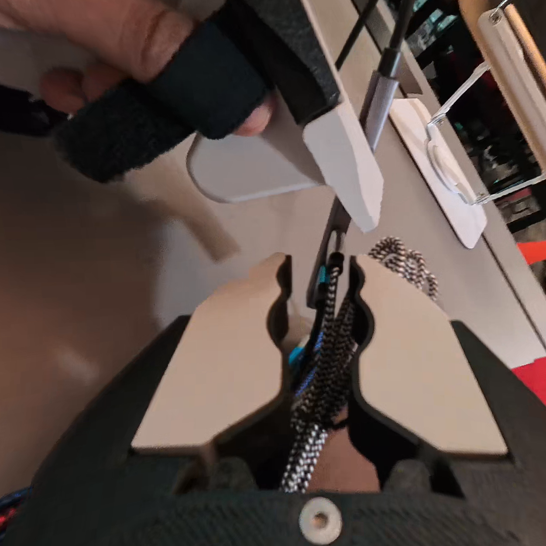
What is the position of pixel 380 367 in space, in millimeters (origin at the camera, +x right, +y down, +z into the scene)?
(25, 22, 78)

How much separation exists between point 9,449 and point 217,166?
0.110m

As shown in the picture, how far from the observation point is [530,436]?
2.35 inches

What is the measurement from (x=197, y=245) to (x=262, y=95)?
0.105 meters

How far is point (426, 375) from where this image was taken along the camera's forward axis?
7.4 cm

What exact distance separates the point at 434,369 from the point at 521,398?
0.018 meters

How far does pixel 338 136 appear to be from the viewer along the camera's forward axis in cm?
10.3

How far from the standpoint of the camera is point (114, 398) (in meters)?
0.077

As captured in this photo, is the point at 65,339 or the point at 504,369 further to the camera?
the point at 65,339

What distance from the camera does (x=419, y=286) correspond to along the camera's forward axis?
0.135m

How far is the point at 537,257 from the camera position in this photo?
2585mm

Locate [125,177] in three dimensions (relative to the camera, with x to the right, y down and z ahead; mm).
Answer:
(-69, -46, 182)

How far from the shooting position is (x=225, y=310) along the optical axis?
0.100m

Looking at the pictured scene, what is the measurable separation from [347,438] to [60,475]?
6.69 inches

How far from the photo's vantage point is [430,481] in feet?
0.199

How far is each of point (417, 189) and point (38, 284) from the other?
389mm

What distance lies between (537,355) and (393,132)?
14.89 inches

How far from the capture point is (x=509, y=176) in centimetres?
353.8

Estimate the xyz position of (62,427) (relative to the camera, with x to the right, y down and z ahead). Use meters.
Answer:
(-0.070, 0.053, 0.131)
